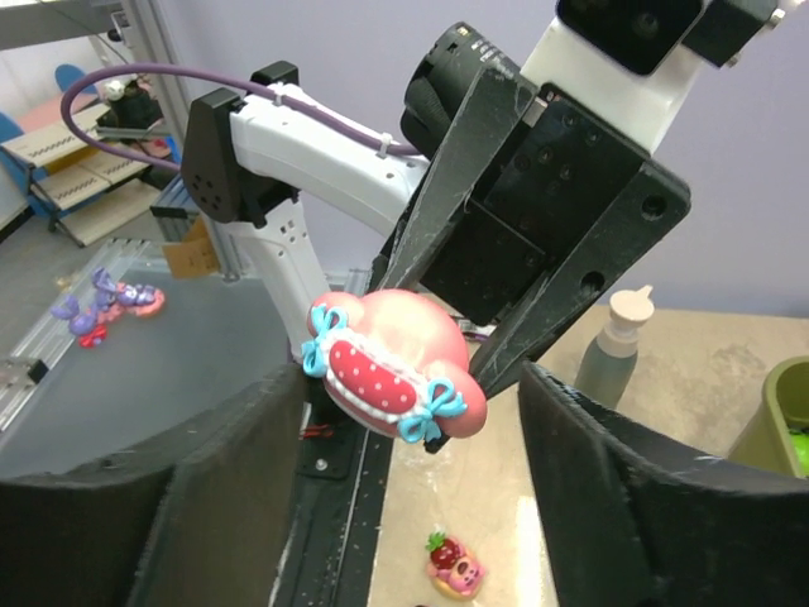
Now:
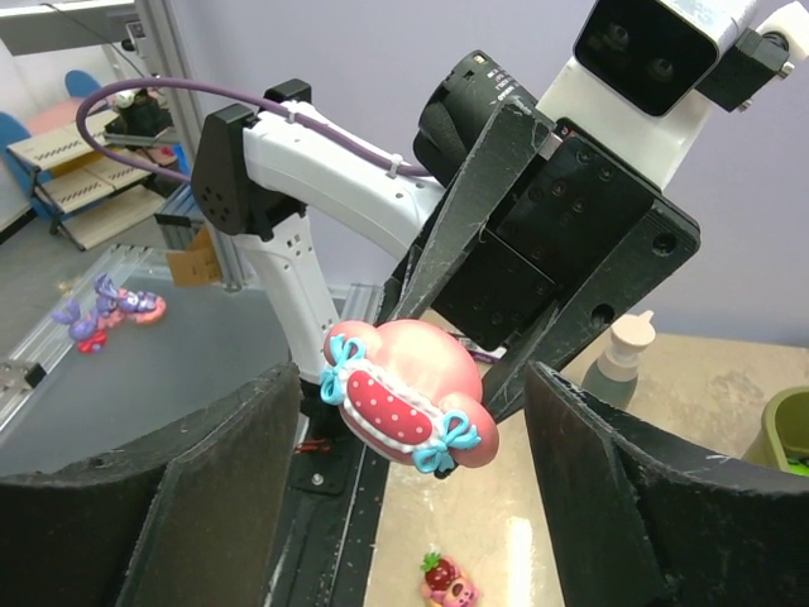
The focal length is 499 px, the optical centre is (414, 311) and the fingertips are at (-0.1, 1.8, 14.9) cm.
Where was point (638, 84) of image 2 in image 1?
[623, 42]
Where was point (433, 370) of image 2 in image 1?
[417, 338]
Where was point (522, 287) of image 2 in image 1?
[512, 259]
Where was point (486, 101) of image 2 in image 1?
[471, 74]
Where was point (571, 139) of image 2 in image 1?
[556, 104]
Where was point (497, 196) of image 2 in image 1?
[481, 165]
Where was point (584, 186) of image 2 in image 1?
[571, 152]
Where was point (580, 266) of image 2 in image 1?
[570, 235]
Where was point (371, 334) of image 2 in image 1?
[352, 303]
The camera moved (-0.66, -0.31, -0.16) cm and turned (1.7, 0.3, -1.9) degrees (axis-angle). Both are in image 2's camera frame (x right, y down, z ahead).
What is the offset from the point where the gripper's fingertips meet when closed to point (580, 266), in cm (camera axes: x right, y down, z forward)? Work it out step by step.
In image 1: (570, 235)
Lens distortion: small, but there's too little parallax to triangulate reliably
Estimated depth ~ 20.0 cm
Right of the camera = (x - centre x) * depth / focal length = (580 - 414) * 20.0 / 499 = 6.7 cm
Down from the camera = (y - centre y) * depth / focal length = (266 - 311) * 20.0 / 499 = -1.8 cm
From the fingertips = (right, down, depth) - fingertips = (6.7, -1.8, 20.0) - (-0.1, 1.8, 14.9) = (6.8, -3.6, 5.1) cm
Between the fingers? no
